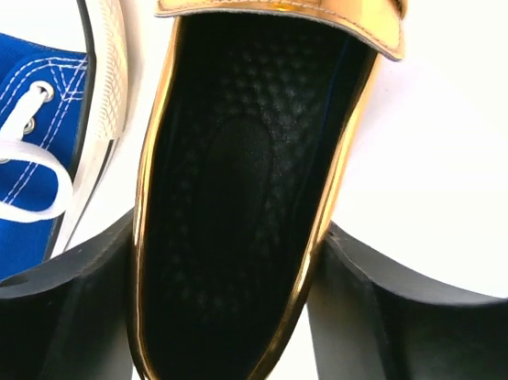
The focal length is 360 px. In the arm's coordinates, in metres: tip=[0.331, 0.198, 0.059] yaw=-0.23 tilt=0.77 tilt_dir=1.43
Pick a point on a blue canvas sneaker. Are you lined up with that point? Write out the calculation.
Blue canvas sneaker: at (35, 67)
Where the gripper would land if lowered straight down: (226, 212)
Gap right in the image ~ -0.084 m
Gap up in the image ~ 0.060 m
Image right, in the arm's axes = (cos(yaw), sin(yaw)) = (cos(-0.23), sin(-0.23)) = (0.974, -0.228)
Image up, in the arm's axes = (-sin(yaw), cos(yaw)) = (0.228, 0.974)
Move = gap right * image right + gap up * image up = -0.084 * (0.974, -0.228) + 0.060 * (0.228, 0.974) = (-0.068, 0.078) m
New position = tip + move = (0.331, 0.198) + (-0.068, 0.078) = (0.263, 0.276) m
Length of the move = sqrt((-0.068)**2 + 0.078**2) = 0.103 m
Lined up (within 0.02 m)? 0.103 >= 0.02, so no
